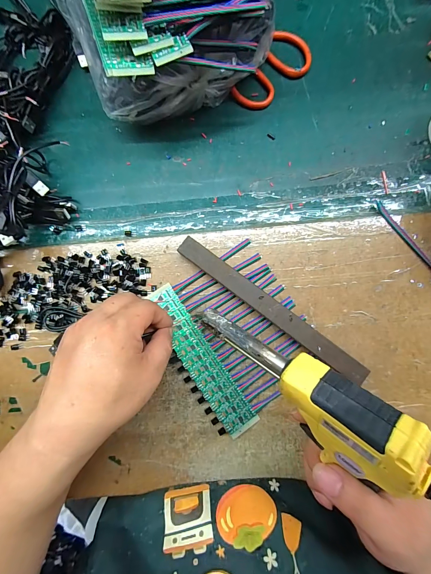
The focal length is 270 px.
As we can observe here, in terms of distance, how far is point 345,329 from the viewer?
0.277 meters

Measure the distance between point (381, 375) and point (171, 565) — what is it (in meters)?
0.244

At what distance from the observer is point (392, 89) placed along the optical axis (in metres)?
0.299

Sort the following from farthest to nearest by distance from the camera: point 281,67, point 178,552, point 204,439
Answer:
1. point 281,67
2. point 204,439
3. point 178,552

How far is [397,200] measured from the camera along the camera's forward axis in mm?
288

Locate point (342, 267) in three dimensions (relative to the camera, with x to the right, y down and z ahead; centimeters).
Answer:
(13.0, -2.0, 28.1)

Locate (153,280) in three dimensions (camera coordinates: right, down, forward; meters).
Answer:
(-0.066, -0.007, 0.291)

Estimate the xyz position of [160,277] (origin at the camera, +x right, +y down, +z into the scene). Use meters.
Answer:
(-0.059, -0.010, 0.291)

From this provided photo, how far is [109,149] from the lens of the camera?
1.016ft

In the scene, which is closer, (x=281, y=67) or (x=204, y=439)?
(x=204, y=439)

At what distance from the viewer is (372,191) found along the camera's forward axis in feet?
0.956

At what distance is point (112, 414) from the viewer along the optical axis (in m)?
0.190

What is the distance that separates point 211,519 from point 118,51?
1.280ft

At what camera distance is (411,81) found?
0.298 m

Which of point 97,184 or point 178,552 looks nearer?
point 178,552

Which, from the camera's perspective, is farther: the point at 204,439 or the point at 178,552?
the point at 204,439

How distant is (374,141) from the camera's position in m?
0.296

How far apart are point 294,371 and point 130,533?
0.216 metres

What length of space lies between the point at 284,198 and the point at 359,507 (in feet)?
0.868

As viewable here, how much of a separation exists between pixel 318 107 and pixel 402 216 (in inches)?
5.92

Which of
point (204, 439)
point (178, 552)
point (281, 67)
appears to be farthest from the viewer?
point (281, 67)

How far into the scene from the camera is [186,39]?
219 mm

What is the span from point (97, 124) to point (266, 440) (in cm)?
38.9
